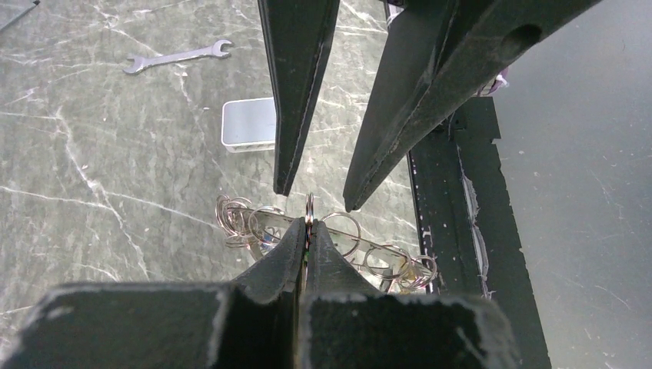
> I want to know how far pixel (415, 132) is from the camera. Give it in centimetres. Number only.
9.9
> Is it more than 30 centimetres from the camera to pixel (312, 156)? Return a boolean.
True
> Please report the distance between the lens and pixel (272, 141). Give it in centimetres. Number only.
43.9
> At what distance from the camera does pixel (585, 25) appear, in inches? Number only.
19.6
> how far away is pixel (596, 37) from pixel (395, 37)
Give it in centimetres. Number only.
56.4
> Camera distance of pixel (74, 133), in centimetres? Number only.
48.3
